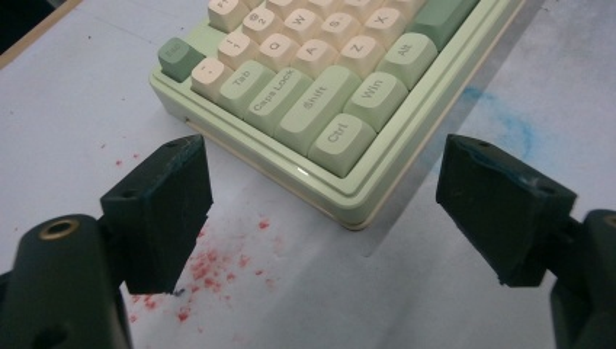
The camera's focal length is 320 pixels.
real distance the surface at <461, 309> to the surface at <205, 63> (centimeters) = 15
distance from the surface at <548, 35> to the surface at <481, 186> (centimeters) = 11
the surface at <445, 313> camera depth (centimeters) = 11
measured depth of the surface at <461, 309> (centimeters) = 11
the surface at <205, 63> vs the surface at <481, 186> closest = surface at <481, 186>
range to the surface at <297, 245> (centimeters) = 13
